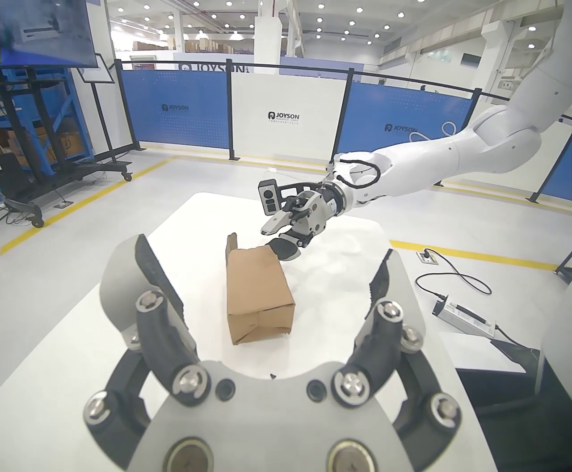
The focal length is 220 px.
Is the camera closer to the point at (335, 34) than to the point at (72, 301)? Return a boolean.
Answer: False
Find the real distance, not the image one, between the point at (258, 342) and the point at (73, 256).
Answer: 1.56 meters
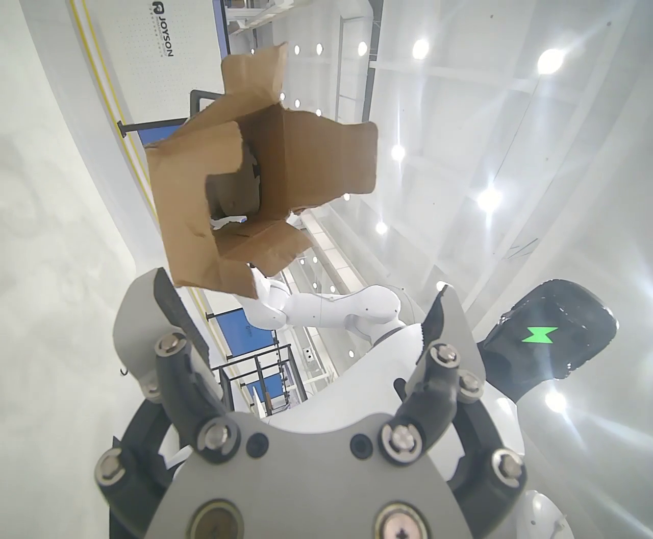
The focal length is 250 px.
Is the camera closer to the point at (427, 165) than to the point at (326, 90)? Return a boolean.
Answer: True
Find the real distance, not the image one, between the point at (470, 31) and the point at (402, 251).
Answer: 3.61 meters
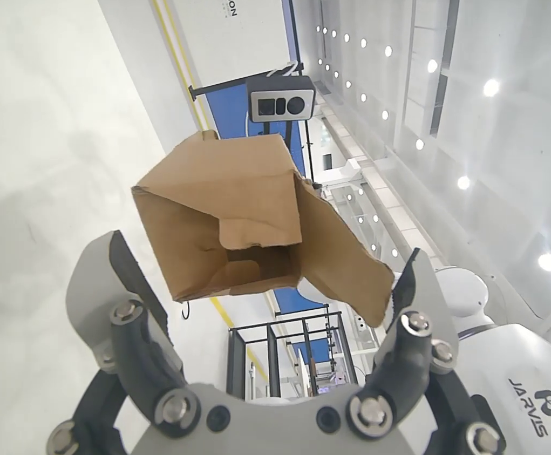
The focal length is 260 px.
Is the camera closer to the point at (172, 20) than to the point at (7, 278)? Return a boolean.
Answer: False
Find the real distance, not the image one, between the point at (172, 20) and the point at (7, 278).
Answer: 2.93 meters
